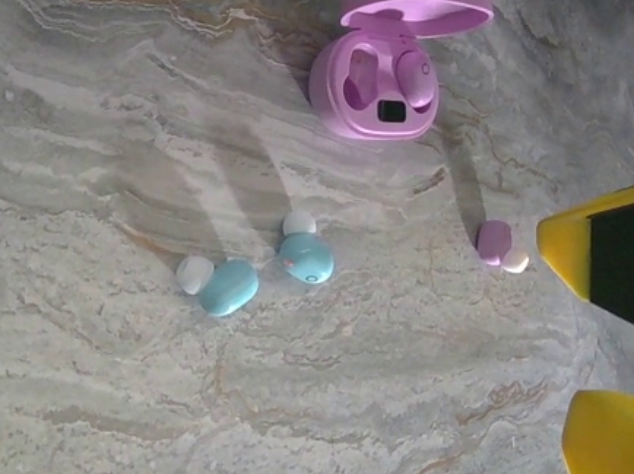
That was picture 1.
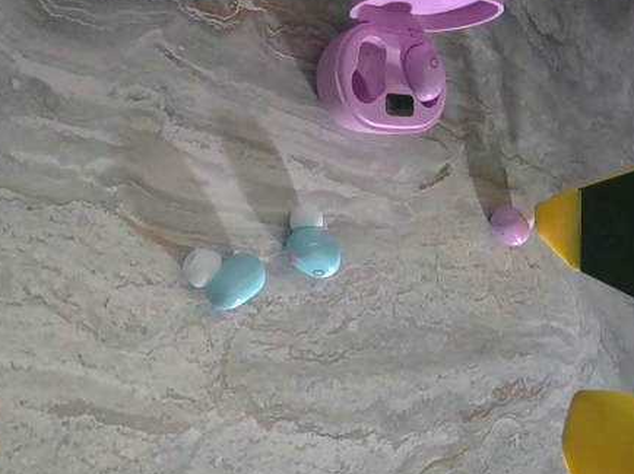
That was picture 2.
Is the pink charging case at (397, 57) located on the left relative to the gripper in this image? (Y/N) N
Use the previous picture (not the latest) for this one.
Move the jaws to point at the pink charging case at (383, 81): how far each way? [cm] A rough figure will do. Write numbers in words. right by four centimetres, up by two centimetres
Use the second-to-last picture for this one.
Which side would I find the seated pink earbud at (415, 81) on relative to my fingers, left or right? right
